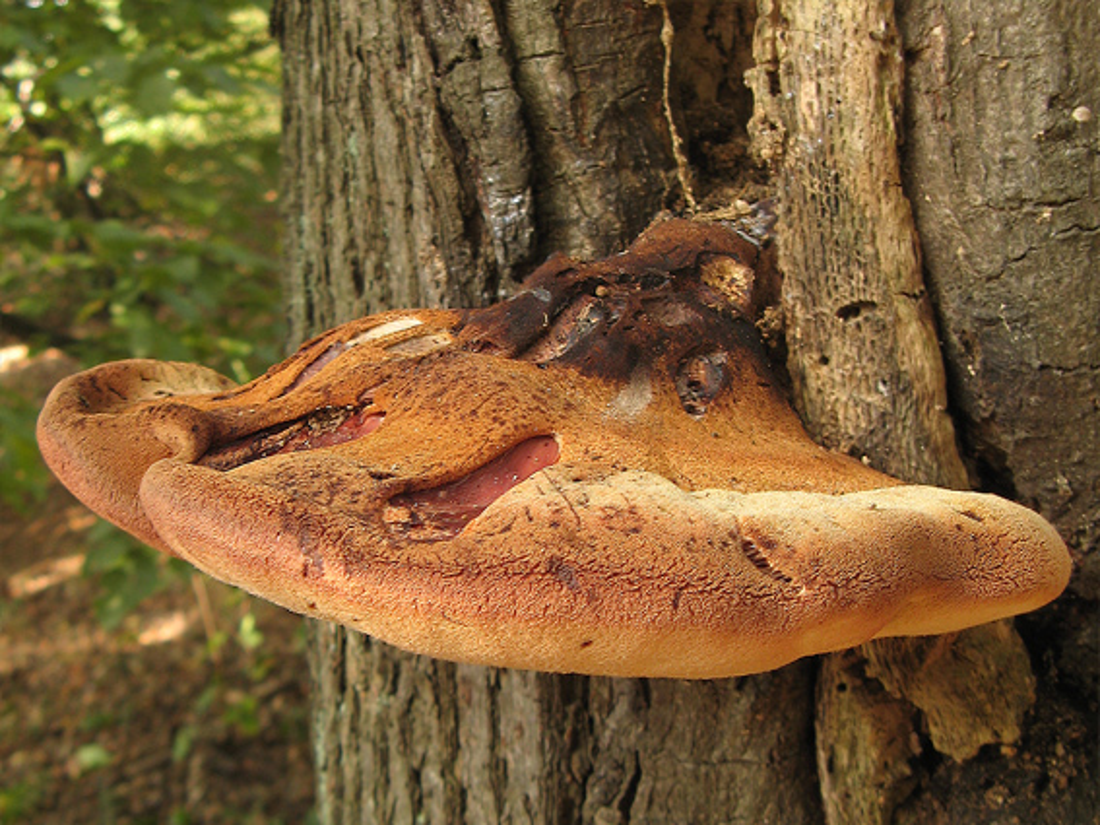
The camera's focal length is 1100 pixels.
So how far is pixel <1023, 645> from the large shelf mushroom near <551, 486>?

Approx. 15.4cm.

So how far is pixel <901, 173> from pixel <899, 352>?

Approx. 4.8cm.

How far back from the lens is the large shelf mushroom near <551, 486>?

Approx. 21.6cm.

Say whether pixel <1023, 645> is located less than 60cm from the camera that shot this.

Yes.

